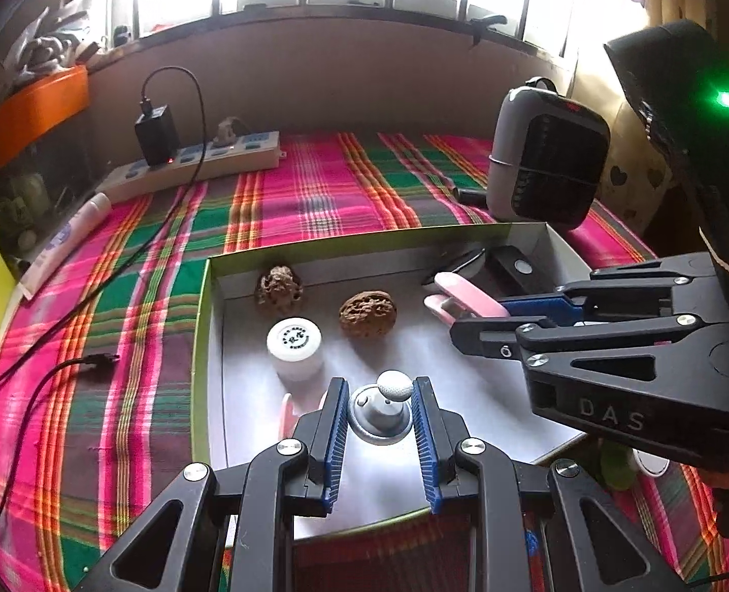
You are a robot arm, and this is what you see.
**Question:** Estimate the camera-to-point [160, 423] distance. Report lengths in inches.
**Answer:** 5.0

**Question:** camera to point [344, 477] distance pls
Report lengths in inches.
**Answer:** 4.7

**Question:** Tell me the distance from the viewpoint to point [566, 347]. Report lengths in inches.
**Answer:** 3.4

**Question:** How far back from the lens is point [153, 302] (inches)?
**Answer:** 7.2

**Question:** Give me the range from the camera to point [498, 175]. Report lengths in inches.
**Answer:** 9.3

